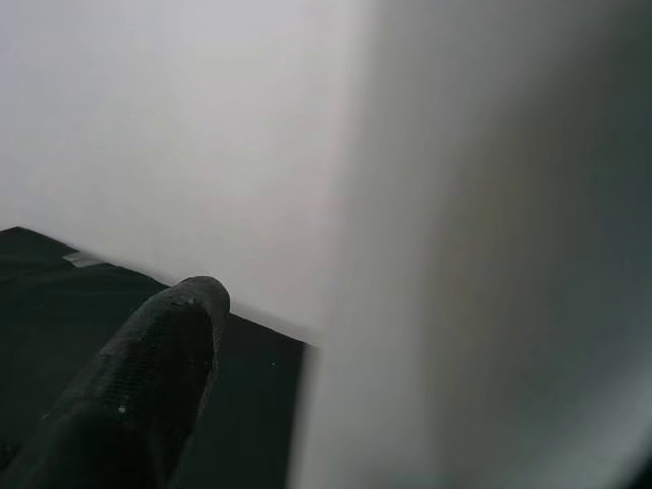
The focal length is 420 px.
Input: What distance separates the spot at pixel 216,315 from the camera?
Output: 9.0 cm
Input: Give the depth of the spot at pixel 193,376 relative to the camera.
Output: 7.3 cm
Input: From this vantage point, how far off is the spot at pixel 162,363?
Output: 6.8 cm
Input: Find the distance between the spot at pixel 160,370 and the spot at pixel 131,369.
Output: 0.4 cm
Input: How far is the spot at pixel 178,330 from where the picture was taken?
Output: 7.7 cm
